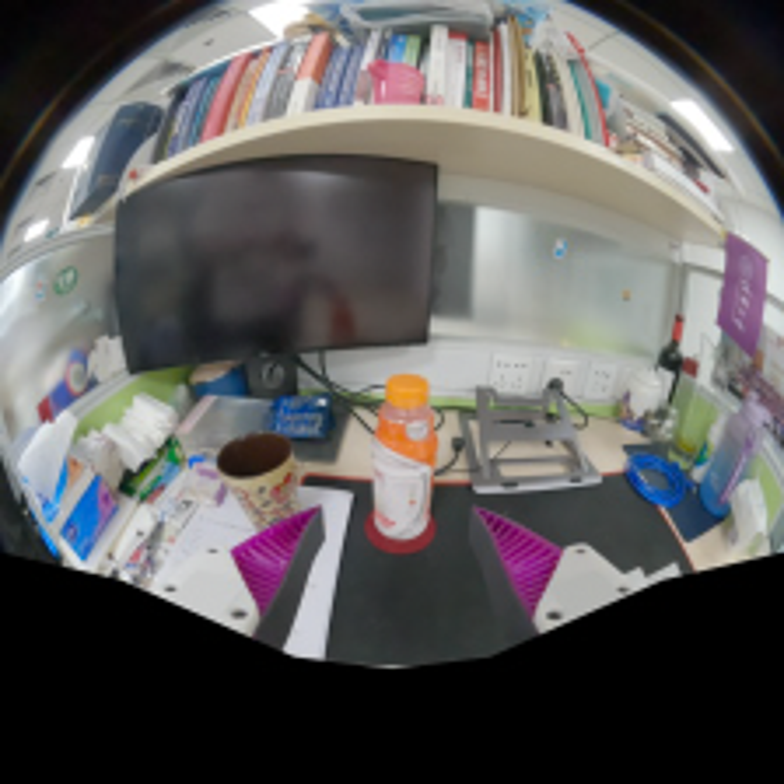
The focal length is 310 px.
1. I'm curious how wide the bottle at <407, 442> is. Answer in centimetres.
5.7 cm
